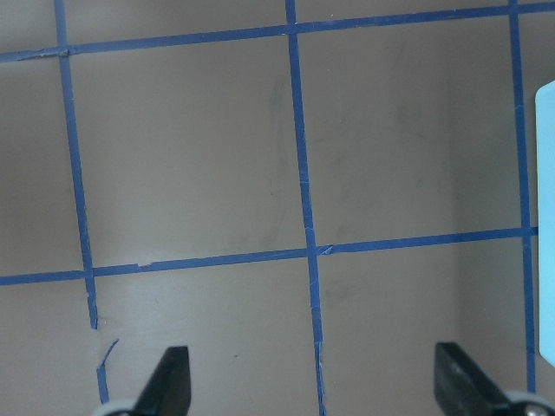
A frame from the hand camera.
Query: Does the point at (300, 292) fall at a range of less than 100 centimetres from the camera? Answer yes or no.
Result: yes
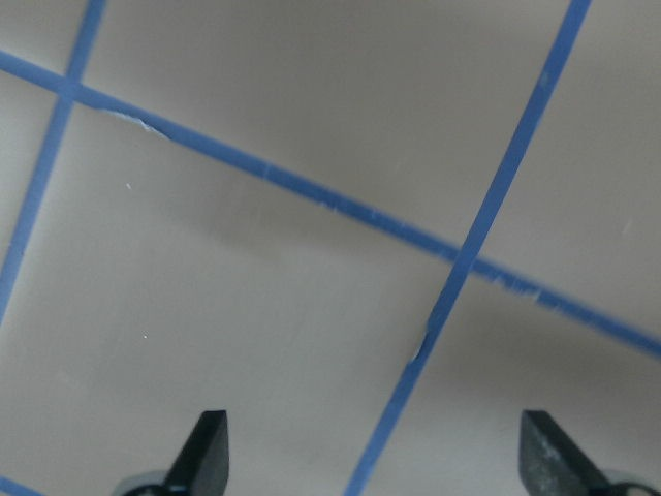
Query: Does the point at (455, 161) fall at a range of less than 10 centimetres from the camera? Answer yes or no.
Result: no
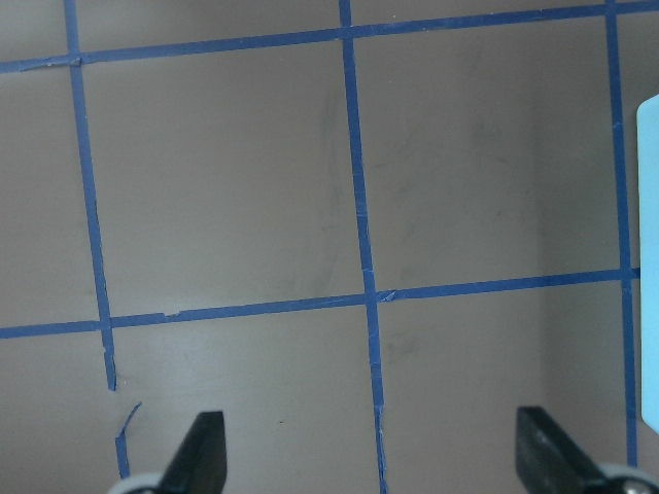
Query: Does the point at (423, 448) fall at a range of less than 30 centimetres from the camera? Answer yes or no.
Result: no
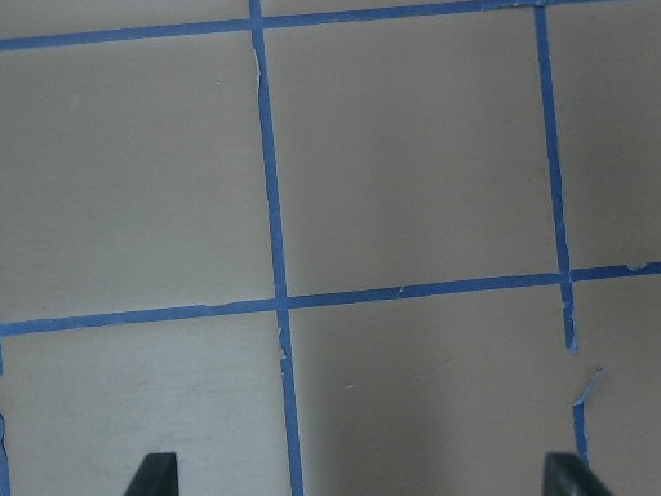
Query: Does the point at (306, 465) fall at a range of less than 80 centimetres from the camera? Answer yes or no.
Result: yes
